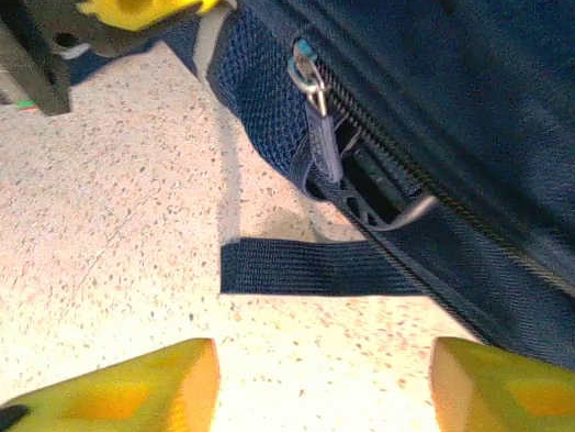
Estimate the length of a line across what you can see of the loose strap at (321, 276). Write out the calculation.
Actual size ≈ 2.4 cm
Edges: (321, 295), (323, 242)
Size in pixels = √((323 - 321)² + (295 - 242)²) = 53 px
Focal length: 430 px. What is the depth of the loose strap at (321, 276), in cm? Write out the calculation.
Distance from the camera = focal length × actual size / size in pixels = 430 × 2.4 / 53 = 19.5 cm
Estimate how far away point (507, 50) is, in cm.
8.3
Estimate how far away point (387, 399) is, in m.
0.179
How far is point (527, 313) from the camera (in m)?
0.114
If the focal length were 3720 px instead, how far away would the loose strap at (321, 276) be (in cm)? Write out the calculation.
Distance from the camera = focal length × actual size / size in pixels = 3720 × 2.4 / 53 = 168.5 cm
